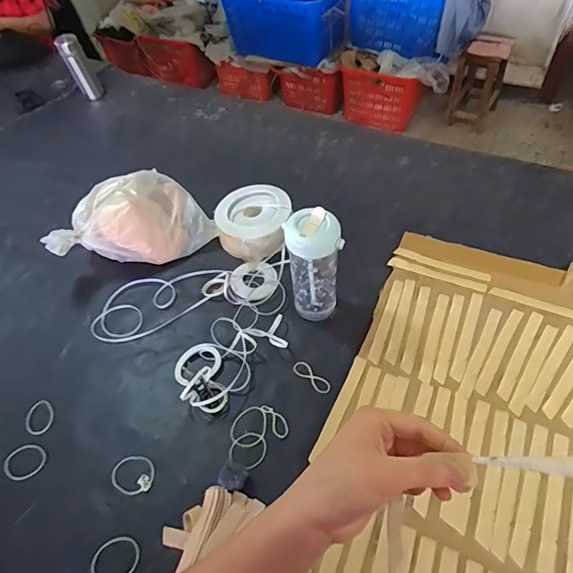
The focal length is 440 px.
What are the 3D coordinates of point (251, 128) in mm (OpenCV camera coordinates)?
(-96, -442, 1206)

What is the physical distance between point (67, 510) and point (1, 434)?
0.541ft

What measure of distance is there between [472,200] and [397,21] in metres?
1.621

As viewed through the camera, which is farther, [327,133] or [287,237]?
[327,133]

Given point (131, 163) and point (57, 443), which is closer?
point (57, 443)

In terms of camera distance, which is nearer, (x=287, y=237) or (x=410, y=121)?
(x=287, y=237)

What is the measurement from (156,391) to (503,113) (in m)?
2.529

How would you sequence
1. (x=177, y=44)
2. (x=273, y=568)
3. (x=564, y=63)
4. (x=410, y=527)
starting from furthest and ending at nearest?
1. (x=177, y=44)
2. (x=564, y=63)
3. (x=410, y=527)
4. (x=273, y=568)

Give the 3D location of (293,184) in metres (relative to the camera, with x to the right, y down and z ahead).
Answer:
(0.017, -0.248, 1.048)

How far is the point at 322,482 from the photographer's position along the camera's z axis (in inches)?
11.47

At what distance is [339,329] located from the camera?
782 mm

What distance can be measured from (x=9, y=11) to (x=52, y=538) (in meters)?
2.196

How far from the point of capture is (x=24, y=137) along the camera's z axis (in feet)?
4.204

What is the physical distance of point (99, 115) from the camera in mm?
1350

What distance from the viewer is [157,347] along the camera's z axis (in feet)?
2.589

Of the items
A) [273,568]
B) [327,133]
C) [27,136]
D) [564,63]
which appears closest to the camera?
[273,568]

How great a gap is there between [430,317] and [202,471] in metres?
0.448

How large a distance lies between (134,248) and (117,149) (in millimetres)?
561

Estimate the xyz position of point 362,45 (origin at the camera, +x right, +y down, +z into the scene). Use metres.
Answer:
(0.401, -1.262, 2.204)

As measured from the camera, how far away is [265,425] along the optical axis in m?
0.682

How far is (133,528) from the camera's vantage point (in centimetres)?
61.4

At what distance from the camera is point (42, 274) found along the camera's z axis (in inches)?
34.93

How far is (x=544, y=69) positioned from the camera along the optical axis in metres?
2.233
